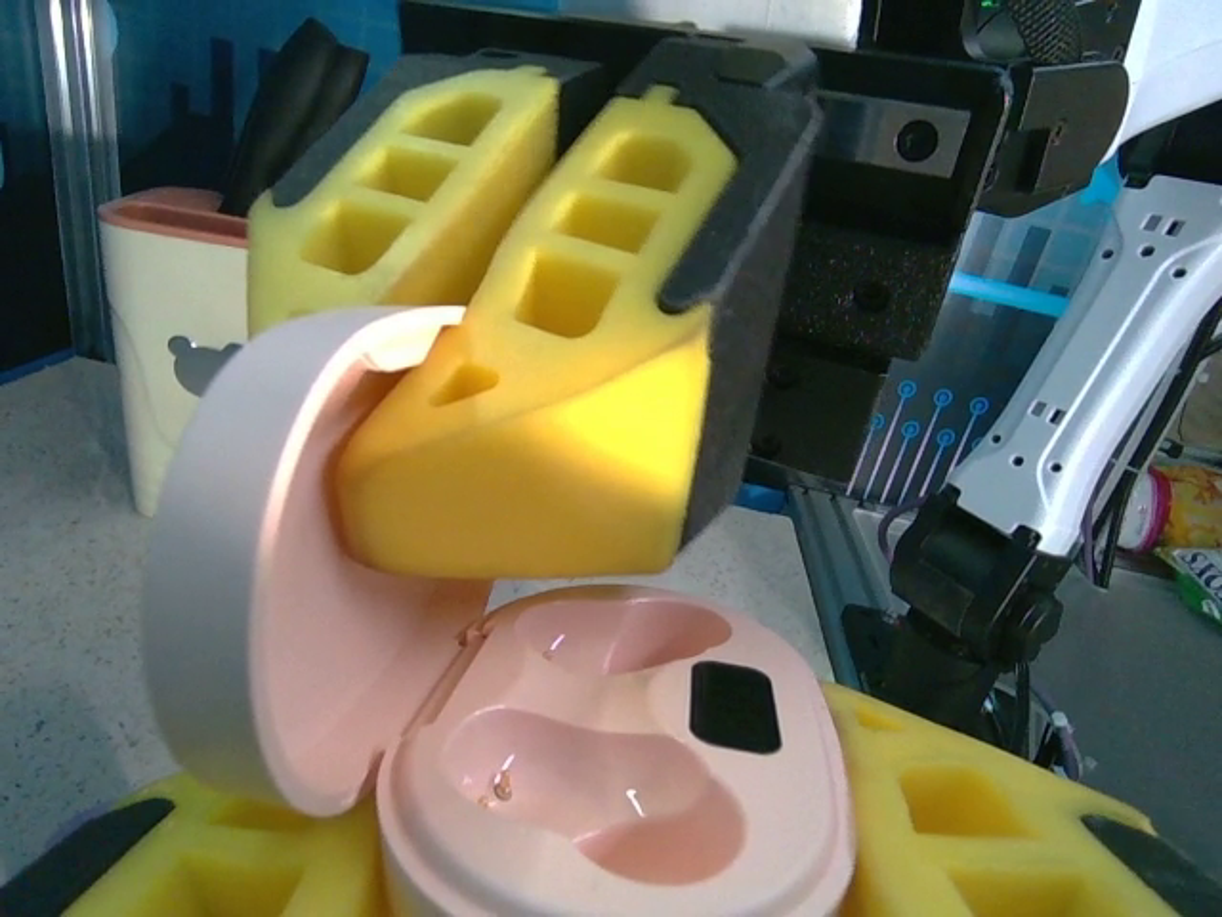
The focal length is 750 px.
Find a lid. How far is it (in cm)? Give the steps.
Position in the image: (294, 658)
Opposite edges: (316, 316), (316, 814)
Apparent span = 814 - 316 = 498 px
True span ≈ 3.9 cm
Depth = focal length × true span / apparent span = 750 × 3.9 / 498 = 5.9 cm
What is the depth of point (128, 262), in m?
0.426
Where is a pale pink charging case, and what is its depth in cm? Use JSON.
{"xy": [537, 765], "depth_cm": 6.1}
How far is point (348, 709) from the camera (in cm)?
6.5
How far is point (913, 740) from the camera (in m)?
0.072
